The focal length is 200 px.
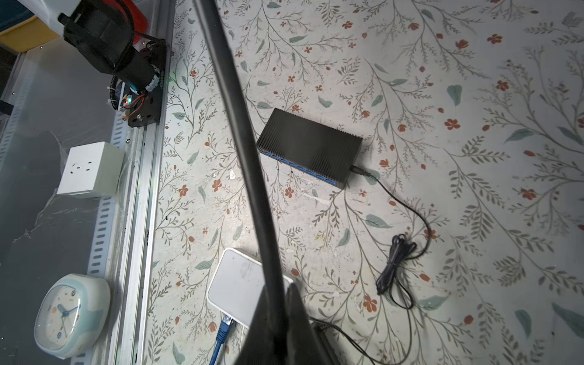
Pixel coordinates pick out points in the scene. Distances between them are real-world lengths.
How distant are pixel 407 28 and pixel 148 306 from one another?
57.7 cm

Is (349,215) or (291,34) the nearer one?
(349,215)

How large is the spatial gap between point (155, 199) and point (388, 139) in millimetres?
389

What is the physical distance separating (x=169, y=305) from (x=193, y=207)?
13.5 centimetres

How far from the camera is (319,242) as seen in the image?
10.81 inches

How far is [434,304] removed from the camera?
8.94 inches

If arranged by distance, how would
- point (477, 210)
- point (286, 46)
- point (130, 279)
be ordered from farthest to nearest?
point (286, 46) > point (130, 279) > point (477, 210)

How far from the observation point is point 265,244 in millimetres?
63

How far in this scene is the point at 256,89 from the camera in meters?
0.376

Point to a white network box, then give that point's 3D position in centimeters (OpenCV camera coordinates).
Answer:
[236, 284], at (-5.7, 12.9, 26.3)

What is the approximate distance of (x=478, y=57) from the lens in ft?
0.959

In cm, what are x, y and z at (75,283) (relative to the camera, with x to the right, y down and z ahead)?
(-30.6, 14.8, 30.5)

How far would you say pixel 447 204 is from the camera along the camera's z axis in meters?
0.251

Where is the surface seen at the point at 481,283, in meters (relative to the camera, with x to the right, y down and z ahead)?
(0.218, 0.107, 0.222)

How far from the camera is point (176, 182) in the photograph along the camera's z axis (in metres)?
0.360

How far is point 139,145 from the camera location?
407 millimetres

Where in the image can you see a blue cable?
(223, 330)

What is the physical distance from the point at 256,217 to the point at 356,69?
0.351 meters
